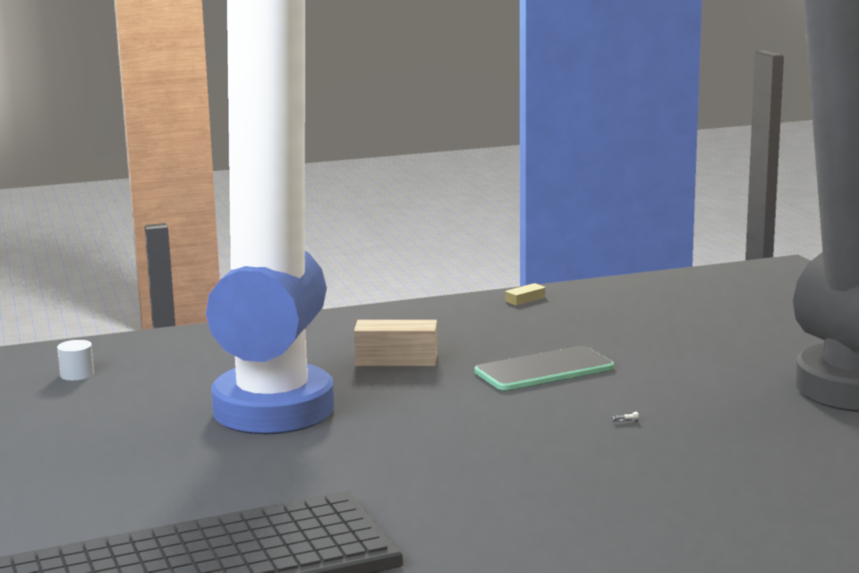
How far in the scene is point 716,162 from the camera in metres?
6.03

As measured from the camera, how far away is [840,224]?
4.712 feet

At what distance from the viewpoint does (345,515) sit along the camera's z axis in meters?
1.23

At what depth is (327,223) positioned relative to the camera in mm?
5204

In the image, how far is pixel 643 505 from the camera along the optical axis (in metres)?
1.28

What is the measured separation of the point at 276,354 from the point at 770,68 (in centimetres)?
283.1

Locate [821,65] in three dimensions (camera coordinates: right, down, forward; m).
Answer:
(0.374, -0.210, 1.384)

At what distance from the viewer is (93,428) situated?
1471 mm

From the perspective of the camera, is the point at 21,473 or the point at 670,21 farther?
the point at 670,21

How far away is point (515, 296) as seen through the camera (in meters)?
1.82

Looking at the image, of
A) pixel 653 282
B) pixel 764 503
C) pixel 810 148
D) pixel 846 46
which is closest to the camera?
pixel 764 503

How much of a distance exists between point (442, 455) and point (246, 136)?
14.04 inches

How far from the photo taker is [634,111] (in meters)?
2.98

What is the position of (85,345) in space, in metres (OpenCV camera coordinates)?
(-0.381, 0.065, 1.611)

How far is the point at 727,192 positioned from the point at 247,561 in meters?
4.60

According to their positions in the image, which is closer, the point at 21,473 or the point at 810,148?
the point at 21,473

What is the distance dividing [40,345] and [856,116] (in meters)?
0.96
